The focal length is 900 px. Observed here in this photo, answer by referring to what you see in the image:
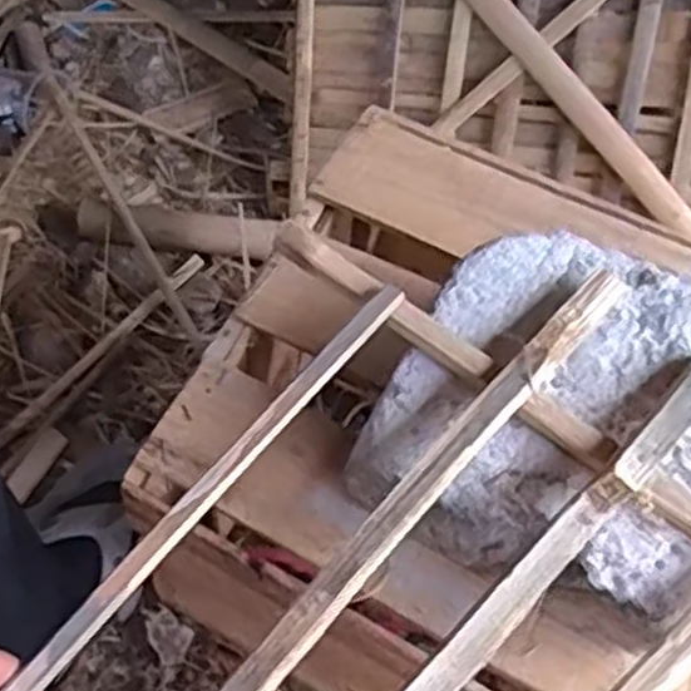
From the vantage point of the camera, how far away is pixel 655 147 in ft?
3.210

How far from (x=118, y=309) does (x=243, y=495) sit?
0.495 metres

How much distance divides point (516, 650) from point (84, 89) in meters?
0.918

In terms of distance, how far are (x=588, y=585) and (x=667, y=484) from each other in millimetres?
64

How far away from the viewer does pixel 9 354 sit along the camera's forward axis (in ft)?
3.049

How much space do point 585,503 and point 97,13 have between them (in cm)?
102.2

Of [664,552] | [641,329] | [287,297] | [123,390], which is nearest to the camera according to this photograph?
[664,552]

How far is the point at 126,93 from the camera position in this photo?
1.153 meters

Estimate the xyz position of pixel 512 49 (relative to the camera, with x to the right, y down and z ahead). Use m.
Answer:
(0.168, -0.309, 0.977)

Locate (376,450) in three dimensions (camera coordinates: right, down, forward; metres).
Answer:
(0.015, 0.057, 0.492)

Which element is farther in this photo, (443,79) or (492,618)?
(443,79)

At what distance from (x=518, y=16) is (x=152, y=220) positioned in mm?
454

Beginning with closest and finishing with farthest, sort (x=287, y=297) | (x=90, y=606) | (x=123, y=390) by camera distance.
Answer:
1. (x=90, y=606)
2. (x=287, y=297)
3. (x=123, y=390)

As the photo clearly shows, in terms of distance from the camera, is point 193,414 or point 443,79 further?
point 443,79

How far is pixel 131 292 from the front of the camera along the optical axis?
3.283ft

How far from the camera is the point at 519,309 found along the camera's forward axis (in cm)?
53.3

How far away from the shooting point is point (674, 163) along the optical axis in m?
0.978

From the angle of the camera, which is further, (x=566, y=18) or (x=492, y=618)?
(x=566, y=18)

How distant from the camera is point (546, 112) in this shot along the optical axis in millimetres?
989

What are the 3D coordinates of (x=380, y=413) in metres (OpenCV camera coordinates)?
(0.017, 0.037, 0.504)

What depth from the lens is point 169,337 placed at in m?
1.006

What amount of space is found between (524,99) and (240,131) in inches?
14.59

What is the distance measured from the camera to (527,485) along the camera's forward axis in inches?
19.27
